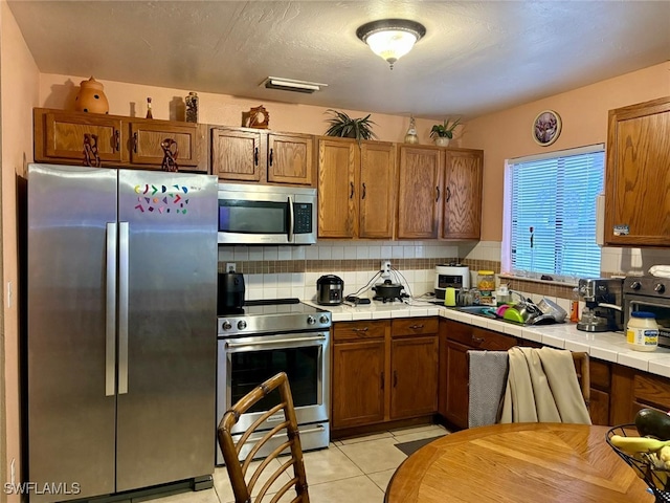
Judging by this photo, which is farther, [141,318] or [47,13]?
[141,318]

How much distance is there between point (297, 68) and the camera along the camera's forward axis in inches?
120

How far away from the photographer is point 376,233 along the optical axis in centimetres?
383

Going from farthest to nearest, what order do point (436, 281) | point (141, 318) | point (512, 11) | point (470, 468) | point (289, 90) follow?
1. point (436, 281)
2. point (289, 90)
3. point (141, 318)
4. point (512, 11)
5. point (470, 468)

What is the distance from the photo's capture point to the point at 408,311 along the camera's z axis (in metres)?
3.60

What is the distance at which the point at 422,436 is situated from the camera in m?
3.60

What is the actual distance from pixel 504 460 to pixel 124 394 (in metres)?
2.03

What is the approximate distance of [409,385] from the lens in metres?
3.66

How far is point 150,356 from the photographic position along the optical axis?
8.90 feet

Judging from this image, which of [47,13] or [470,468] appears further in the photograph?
[47,13]

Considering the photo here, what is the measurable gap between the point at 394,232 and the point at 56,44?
252cm

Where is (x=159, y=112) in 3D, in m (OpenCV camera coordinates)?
(-1.24, -0.98, 3.49)

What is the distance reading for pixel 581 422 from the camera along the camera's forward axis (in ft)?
6.18

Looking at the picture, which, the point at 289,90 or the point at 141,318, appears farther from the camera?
the point at 289,90

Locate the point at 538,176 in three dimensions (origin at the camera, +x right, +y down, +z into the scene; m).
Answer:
(1.56, -0.57, 3.79)

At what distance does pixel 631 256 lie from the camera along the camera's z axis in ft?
9.94

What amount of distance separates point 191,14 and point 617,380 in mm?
2681

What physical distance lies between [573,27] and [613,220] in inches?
42.5

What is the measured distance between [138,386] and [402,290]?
2.22 m

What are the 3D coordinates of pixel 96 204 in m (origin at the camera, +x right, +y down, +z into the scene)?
(-1.24, -0.24, 2.57)

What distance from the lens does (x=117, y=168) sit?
3064 millimetres

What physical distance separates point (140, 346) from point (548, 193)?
3.01 m

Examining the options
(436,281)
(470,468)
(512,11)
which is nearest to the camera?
(470,468)
